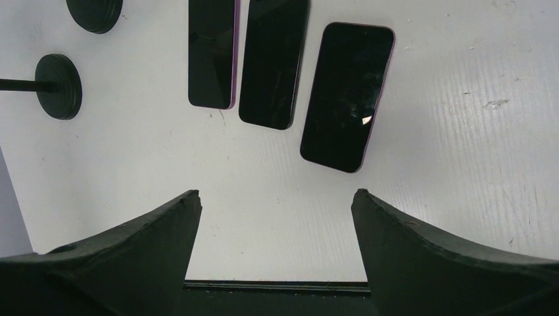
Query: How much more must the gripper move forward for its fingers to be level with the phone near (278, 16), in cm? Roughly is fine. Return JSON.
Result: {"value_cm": 23}
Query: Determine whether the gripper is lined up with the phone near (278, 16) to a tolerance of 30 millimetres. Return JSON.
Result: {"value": true}
